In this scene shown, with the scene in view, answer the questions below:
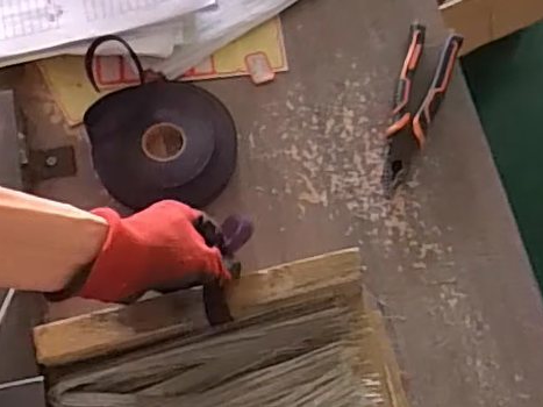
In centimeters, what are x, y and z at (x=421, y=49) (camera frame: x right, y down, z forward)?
(15.4, -15.8, 71.8)

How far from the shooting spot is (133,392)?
0.581 meters

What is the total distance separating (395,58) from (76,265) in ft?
1.369

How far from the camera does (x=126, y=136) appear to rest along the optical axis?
671 mm

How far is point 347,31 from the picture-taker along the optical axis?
745 millimetres

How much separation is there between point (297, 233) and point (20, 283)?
0.285m

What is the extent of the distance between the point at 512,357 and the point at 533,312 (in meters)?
0.047

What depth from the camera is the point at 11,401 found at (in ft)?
1.819

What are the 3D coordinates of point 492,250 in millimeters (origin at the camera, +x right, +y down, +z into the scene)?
(208, 44, 658)

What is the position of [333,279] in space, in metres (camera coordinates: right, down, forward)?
(0.051, 0.063, 0.576)

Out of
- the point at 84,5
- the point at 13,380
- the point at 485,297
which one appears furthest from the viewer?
the point at 84,5

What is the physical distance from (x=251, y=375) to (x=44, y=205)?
0.756ft

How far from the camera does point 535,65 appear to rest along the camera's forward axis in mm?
1506

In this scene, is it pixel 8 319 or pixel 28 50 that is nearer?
pixel 8 319

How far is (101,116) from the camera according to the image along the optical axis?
681 millimetres

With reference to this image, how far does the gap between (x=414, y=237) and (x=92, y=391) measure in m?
0.323

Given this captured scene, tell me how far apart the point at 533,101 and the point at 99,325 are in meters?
1.192

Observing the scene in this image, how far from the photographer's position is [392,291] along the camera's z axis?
0.651m

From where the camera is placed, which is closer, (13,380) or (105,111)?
(13,380)

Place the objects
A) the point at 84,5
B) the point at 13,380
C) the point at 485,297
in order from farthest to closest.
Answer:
the point at 84,5 → the point at 485,297 → the point at 13,380

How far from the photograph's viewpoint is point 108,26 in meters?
0.705

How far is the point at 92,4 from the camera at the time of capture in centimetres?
71.5
